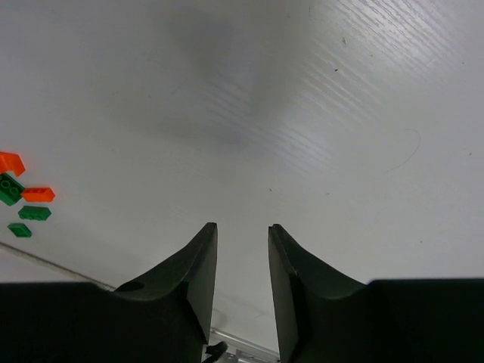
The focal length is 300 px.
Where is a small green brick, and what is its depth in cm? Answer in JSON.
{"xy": [34, 213], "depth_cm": 26.2}
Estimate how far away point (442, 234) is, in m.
0.226
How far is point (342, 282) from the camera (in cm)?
7.6
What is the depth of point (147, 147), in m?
0.208
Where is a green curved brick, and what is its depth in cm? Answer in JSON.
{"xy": [10, 189], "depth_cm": 24.5}
